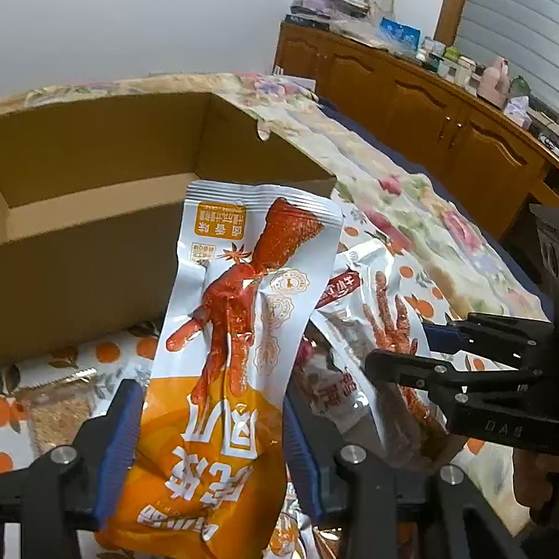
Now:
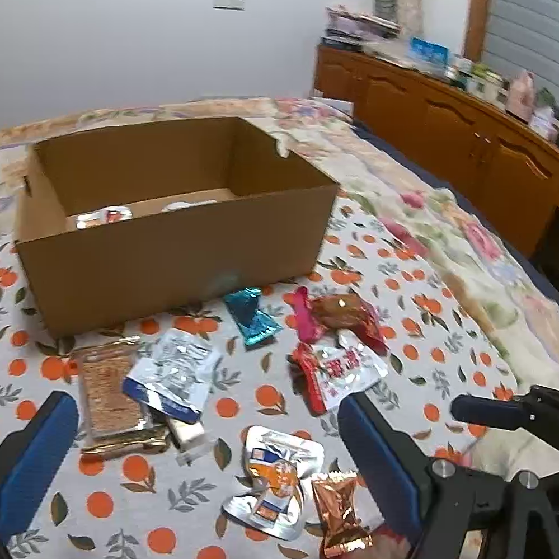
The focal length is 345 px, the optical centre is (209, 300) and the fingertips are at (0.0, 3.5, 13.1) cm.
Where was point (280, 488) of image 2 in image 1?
[281, 547]
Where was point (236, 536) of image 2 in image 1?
out of view
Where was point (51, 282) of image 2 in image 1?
out of view
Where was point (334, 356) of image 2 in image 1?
[329, 381]
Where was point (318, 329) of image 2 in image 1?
[308, 347]
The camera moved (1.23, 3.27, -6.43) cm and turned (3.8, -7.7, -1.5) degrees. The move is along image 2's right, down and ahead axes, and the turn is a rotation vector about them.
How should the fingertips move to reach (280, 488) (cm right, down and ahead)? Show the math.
Match in image 1: (281, 547)
Lens distortion: too large to triangulate
Estimated depth ≈ 22.1 cm
Right of the camera ≈ 5.2 cm
Down from the camera ≈ 13.7 cm
From the fingertips = (right, down, depth) - fingertips = (5.2, 13.7, 22.1) - (0.0, 3.5, 13.1) = (5.2, 10.2, 9.0) cm
Is that point where the fingertips would close? no
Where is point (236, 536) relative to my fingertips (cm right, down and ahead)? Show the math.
Match in image 1: out of view, so can't triangulate
Estimated depth ≈ 20.7 cm
Right of the camera ≈ 2.0 cm
Down from the camera ≈ 17.2 cm
From the fingertips = (right, down, depth) - fingertips = (2.0, 17.2, 20.7) - (0.0, 3.5, 13.1) = (2.0, 13.7, 7.6) cm
Is that point where the fingertips would close? no
